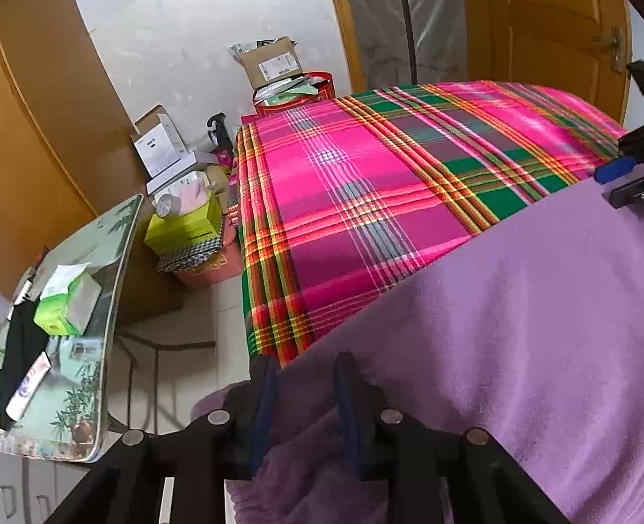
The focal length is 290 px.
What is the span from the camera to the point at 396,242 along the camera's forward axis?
0.569 ft

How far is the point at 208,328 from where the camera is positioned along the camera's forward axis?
989mm

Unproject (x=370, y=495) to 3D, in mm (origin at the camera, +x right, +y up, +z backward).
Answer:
(19, -83, -78)

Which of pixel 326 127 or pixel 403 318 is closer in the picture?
pixel 403 318

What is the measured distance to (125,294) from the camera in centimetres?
91.3

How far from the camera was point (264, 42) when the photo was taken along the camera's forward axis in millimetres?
870

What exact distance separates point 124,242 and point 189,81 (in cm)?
84.9

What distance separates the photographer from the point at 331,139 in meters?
0.28

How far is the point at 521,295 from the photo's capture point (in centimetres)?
11.9

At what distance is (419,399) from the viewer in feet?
0.33

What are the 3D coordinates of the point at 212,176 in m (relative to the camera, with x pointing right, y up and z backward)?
(-0.428, 0.346, -1.053)

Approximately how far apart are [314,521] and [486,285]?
128mm

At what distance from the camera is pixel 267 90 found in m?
0.90

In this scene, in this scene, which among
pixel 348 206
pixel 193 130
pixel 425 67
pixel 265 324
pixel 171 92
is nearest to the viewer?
pixel 265 324

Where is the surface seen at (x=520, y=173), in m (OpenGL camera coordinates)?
(0.176, 0.081, -0.202)

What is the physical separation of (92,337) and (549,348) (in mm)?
517

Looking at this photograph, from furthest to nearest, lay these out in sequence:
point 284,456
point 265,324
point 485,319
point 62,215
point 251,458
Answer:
point 62,215 → point 265,324 → point 485,319 → point 284,456 → point 251,458

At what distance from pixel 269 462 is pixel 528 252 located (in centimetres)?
16.9

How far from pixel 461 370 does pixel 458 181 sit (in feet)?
0.51

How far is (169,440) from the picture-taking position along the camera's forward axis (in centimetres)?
6.1

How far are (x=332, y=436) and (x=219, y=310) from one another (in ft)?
3.36

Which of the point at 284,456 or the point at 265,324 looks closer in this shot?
the point at 284,456
